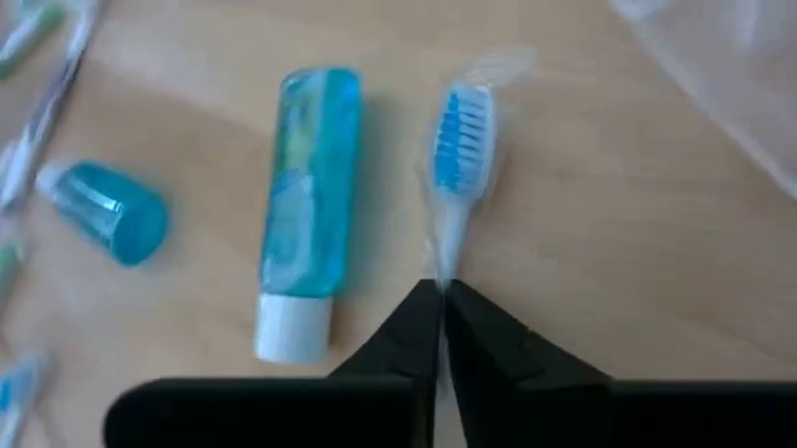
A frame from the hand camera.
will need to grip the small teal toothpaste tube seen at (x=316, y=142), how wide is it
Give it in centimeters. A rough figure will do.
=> 3 cm
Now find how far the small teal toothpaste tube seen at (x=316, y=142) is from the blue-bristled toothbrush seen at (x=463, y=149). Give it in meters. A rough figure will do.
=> 0.05 m
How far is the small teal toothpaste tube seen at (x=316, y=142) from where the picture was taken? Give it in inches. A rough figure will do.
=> 5 in
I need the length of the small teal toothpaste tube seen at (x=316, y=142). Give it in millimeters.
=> 92 mm
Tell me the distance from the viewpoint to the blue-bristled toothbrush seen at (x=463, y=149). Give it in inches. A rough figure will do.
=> 4 in
